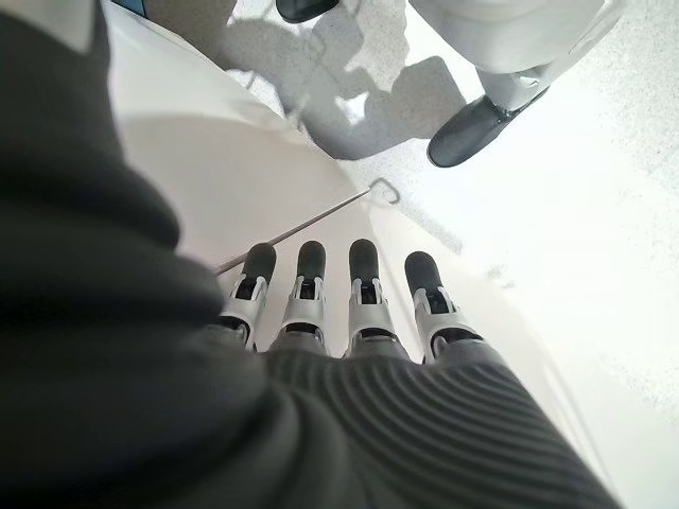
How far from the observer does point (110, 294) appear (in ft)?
0.17

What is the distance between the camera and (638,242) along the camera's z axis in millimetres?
453

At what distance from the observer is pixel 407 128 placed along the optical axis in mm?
484

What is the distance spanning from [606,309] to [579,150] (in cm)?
24.4

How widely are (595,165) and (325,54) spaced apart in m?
0.43

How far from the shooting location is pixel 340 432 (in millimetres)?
56

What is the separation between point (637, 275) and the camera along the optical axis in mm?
458

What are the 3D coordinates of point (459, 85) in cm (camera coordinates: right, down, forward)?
(20.8, -24.5, 44.5)

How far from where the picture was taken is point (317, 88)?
50.2 centimetres

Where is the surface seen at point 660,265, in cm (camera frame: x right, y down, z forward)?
(50.7, 1.1, 44.8)

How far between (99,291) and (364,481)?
0.05 metres

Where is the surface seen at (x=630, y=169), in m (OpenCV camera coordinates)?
(0.458, -0.128, 0.444)

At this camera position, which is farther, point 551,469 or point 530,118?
point 530,118

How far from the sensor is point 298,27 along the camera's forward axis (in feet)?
1.59

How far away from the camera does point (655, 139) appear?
1.405ft

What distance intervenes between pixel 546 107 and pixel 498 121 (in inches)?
3.65

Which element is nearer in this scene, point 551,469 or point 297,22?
point 551,469

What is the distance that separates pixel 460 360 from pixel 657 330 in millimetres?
614

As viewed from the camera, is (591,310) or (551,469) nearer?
(551,469)

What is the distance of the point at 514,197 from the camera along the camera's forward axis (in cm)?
49.1

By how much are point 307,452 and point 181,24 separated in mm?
685
